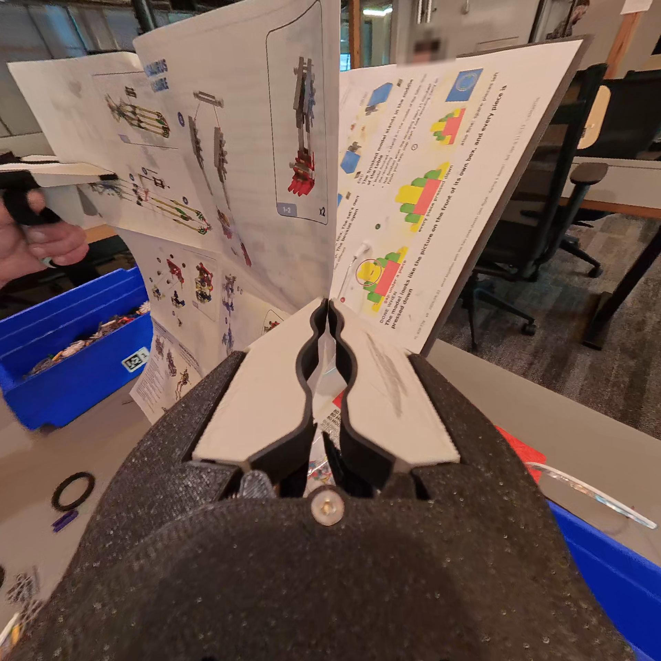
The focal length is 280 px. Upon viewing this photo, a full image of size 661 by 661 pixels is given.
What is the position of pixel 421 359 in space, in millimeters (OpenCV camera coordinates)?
(31, 10, 94)

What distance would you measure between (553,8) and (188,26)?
8.323m

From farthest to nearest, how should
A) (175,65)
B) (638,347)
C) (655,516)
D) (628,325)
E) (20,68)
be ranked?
(628,325) > (638,347) > (655,516) > (20,68) > (175,65)

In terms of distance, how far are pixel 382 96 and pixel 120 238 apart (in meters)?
0.779

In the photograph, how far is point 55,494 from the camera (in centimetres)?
34.7

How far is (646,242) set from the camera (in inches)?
83.21

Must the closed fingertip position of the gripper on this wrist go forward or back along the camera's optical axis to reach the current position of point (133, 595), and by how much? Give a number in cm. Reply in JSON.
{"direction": "back", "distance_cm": 11.1}

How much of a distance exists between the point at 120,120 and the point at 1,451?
1.616 feet

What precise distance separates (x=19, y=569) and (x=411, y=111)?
642 millimetres

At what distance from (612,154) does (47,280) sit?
3.438 m

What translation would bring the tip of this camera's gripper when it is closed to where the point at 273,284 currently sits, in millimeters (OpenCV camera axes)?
(-37, -15, 27)

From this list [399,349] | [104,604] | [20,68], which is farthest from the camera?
[20,68]

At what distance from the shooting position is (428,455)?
65mm

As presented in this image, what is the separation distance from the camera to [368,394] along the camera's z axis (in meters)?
0.081

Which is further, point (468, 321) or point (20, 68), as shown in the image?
point (468, 321)

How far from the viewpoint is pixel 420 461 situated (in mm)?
63

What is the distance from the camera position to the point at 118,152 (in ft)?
0.825

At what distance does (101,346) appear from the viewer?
417mm

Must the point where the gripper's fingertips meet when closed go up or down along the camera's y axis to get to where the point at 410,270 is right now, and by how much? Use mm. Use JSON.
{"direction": "up", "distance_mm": 43}

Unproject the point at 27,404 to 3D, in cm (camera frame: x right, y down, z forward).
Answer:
(-40.5, 9.8, 37.1)

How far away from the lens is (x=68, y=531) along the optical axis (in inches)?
12.53

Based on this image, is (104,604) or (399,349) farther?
(399,349)

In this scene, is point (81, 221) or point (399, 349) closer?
point (399, 349)

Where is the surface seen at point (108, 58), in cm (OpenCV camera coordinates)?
(-15.1, -18.4, 18.8)

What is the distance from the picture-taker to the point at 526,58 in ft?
0.791

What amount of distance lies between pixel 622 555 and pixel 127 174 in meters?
0.507

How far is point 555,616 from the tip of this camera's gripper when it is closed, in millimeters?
130
